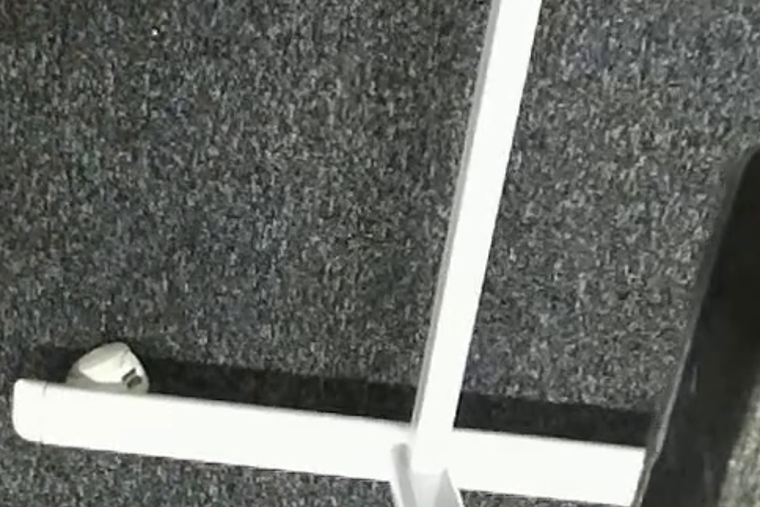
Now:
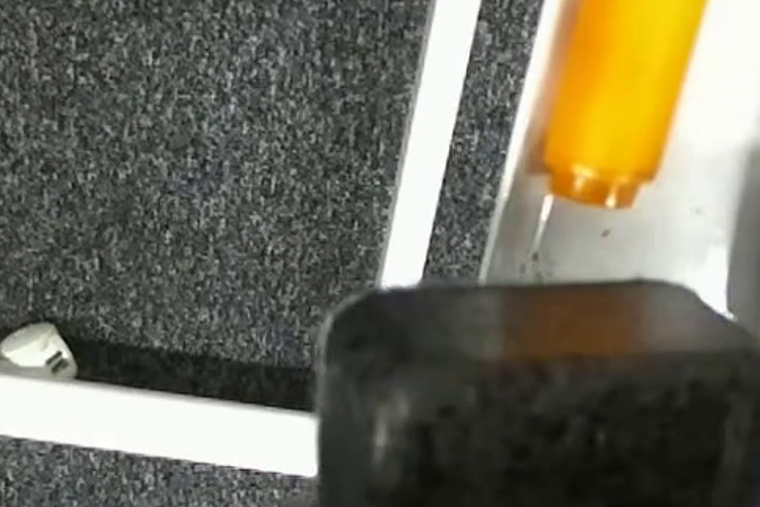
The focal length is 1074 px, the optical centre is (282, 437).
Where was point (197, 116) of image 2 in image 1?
[260, 146]
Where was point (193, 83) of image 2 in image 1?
[258, 115]
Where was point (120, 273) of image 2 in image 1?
[187, 294]
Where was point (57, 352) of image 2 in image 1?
[131, 369]
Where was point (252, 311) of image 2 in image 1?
[310, 326]
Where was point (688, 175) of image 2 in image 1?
out of view
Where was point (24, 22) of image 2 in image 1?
[102, 63]
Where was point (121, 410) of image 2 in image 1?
[196, 420]
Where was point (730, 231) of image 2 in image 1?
out of view
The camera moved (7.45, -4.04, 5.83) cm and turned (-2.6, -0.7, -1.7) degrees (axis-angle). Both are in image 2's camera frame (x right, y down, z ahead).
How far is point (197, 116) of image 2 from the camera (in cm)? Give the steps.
In image 1: (260, 146)
Lens distortion: small
Without the rotation = (260, 146) rotated by (2.6, 0.7, 1.7) degrees = (282, 93)
Shift in x = 282 − 197 = 85 px
Pixels from centre = 282 − 282 = 0 px
Depth = (focal length × move right − pixels from centre × move ahead) ÷ shift = (1074 × 7.45 − 0 × 5.83) ÷ 85 = (8001.3 − 0) ÷ 85 = 8001.3 ÷ 85 = 94.1 cm
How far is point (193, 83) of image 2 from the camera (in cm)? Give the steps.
In image 1: (258, 115)
Lens distortion: small
Without the rotation = (258, 115) rotated by (2.6, 0.7, 1.7) degrees = (281, 61)
Shift in x = 281 − 193 = 88 px
Pixels from centre = 281 − 282 = -1 px
Depth = (focal length × move right − pixels from centre × move ahead) ÷ shift = (1074 × 7.45 − (-1) × 5.83) ÷ 88 = (8001.3 − (-5.83)) ÷ 88 = 8007.13 ÷ 88 = 91.0 cm
